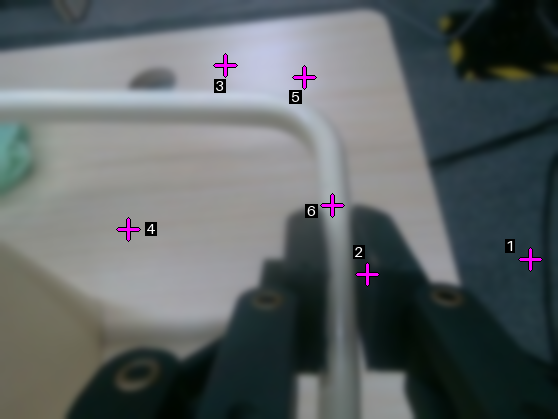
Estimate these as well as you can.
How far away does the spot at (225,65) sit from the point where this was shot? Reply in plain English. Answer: The scene depth at the spot at (225,65) is 400 millimetres.
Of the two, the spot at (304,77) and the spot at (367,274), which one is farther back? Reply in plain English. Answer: Of the spot at (304,77) and the spot at (367,274), the more distant from the viewpoint is the spot at (304,77).
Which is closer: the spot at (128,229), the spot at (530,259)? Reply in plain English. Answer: In the depth comparison of the spot at (128,229) and the spot at (530,259), the closer one is the spot at (128,229).
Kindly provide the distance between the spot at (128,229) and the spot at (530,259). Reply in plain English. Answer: distance from the spot at (128,229) to the spot at (530,259) is roughly 913 millimetres
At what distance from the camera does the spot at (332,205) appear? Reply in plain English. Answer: Measured from the camera, the spot at (332,205) is 100 millimetres away.
